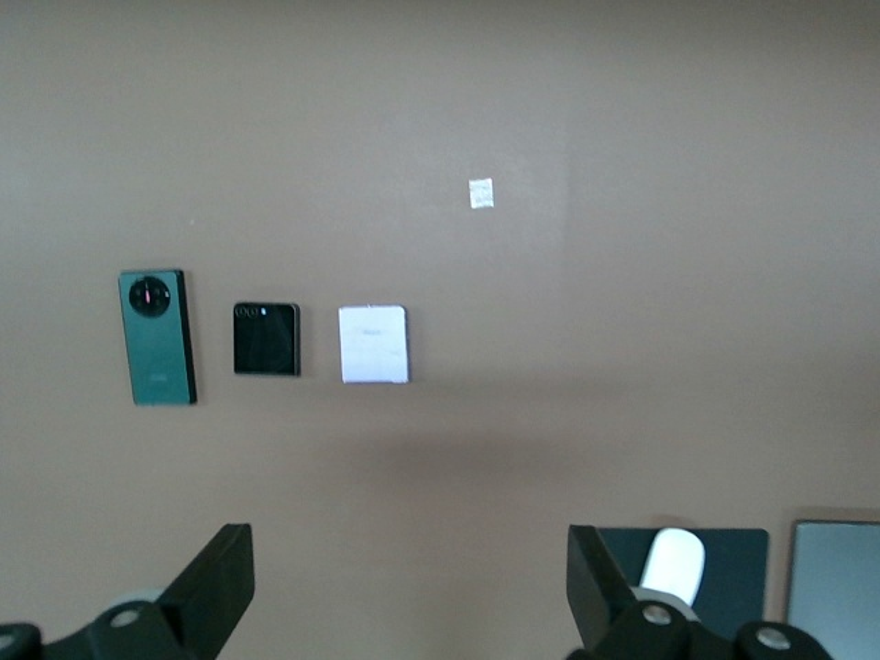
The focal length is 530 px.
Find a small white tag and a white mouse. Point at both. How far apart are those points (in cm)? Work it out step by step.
Small white tag: pixel (481, 195), depth ≈ 58.0 cm
White mouse: pixel (673, 558), depth ≈ 60.7 cm
Difference in the image plane ≈ 46.4 cm
Depth difference = 60.7 - 58.0 = 2.7 cm
Distance = √(difference in the image plane² + depth difference²) = √(46.4² + 2.7²) = 46.5 cm
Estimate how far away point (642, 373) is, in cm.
59.8
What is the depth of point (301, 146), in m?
0.581
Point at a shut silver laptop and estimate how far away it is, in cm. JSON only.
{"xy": [833, 583], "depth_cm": 61.5}
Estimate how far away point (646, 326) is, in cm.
59.1
